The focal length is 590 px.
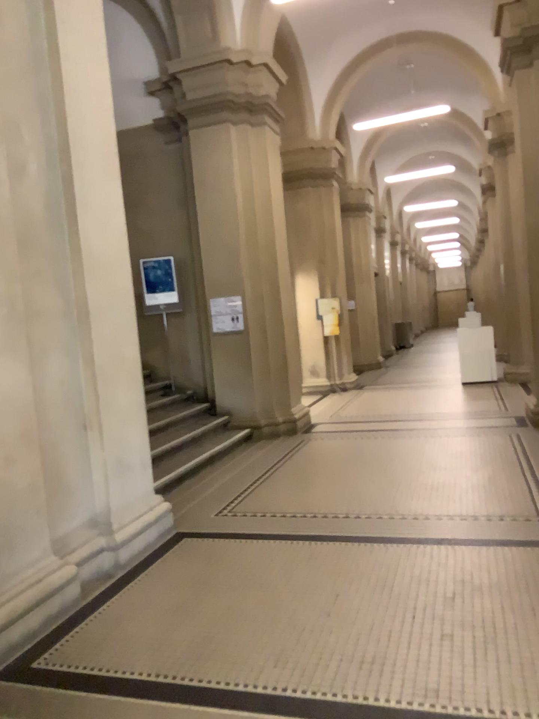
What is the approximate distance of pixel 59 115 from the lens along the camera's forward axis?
142 inches

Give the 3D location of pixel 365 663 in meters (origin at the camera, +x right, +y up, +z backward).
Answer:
(0.39, -1.26, -2.45)

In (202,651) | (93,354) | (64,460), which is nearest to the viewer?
(202,651)

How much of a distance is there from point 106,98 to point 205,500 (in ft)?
10.1

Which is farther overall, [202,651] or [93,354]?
[93,354]

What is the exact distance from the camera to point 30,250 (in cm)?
330

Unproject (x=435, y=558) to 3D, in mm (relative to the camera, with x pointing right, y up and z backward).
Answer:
(948, -1161, -3422)

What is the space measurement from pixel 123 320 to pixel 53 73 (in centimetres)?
155

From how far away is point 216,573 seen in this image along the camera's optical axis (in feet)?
11.5

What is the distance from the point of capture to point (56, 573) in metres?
3.15

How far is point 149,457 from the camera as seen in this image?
427 cm

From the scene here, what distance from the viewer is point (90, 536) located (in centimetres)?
356

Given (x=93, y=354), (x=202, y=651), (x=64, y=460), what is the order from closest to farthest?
(x=202, y=651) < (x=64, y=460) < (x=93, y=354)

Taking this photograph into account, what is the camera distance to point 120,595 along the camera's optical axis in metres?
3.30

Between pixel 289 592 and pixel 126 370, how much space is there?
1.78 meters

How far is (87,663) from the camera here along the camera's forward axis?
265 cm

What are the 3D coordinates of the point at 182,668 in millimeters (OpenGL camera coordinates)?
(-377, -1332, -2543)

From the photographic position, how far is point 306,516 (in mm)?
4285

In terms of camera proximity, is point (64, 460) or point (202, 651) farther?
point (64, 460)

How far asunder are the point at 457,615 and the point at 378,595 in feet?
1.36

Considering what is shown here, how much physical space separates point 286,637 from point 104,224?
2.71m

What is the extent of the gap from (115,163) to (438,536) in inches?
128
